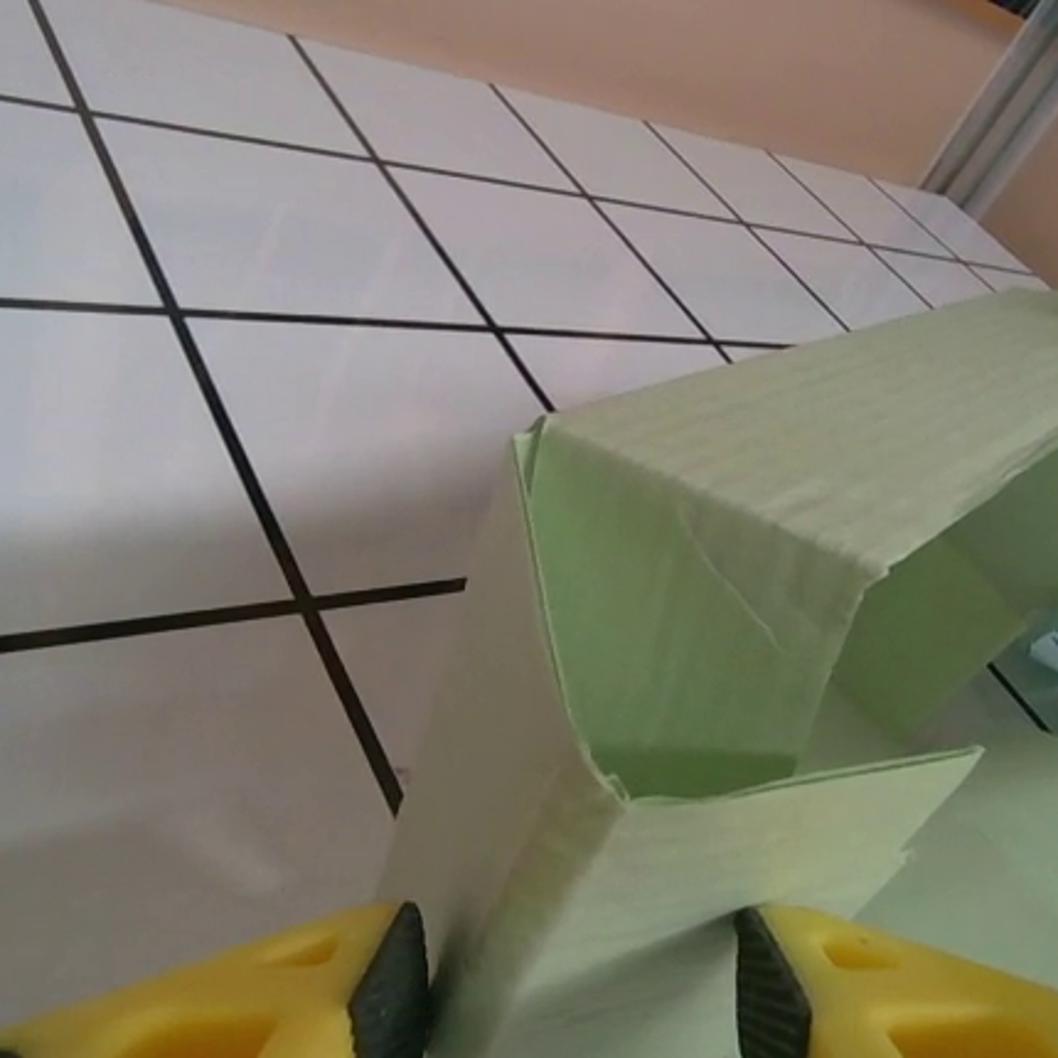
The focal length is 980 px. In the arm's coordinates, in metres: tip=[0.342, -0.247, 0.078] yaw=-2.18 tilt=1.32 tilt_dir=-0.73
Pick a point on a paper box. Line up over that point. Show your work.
Paper box: pixel (746, 567)
Where the gripper would land: (583, 950)
Offset right in the image: about -0.002 m
Offset up in the image: about 0.017 m
Image right, in the arm's axes = (cos(yaw), sin(yaw)) = (cos(-2.18), sin(-2.18)) = (-0.572, -0.820)
Image up, in the arm's axes = (-sin(yaw), cos(yaw)) = (0.820, -0.572)
Move = offset right * image right + offset up * image up = -0.002 * (-0.572, -0.820) + 0.017 * (0.820, -0.572) = (0.015, -0.008) m
Goal = tip + move = (0.342, -0.247) + (0.015, -0.008) = (0.357, -0.255) m
Distance to move = sqrt(0.015^2 + (-0.008)^2) = 0.017 m
Lined up before the move (within 0.02 m)? 0.017 < 0.02, so yes
